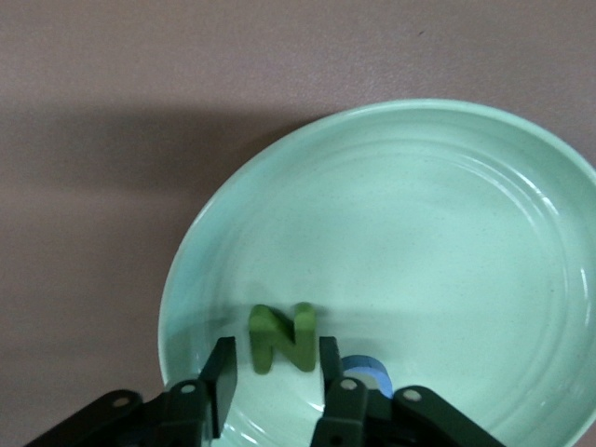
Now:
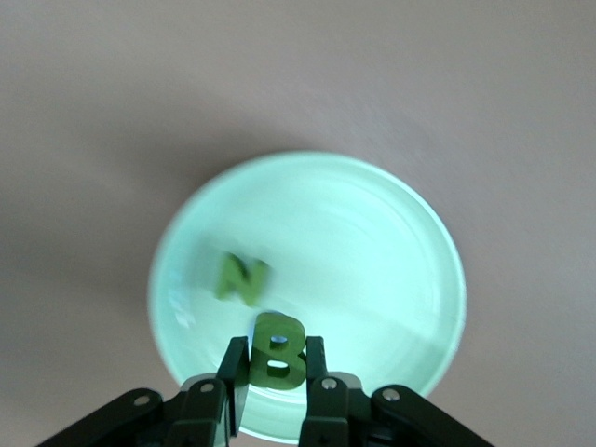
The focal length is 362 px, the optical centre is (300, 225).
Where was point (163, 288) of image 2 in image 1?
hidden
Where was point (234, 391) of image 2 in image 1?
on the gripper
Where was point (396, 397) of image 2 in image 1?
on the gripper
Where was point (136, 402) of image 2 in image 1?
on the gripper
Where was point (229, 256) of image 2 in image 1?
[261, 312]
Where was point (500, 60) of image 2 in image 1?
out of view
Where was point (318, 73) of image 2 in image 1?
out of view
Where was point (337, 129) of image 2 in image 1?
[342, 68]
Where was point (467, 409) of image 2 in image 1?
out of view
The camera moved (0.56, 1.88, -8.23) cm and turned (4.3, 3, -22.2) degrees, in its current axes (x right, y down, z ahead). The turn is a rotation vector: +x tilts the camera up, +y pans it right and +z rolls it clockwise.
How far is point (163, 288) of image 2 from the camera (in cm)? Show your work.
Match in image 1: hidden, so can't triangulate
Depth by eye ≈ 22.7 cm
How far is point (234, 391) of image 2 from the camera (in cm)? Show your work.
Match in image 1: it moves with the camera, so can't triangulate
Depth by eye ≈ 12.4 cm
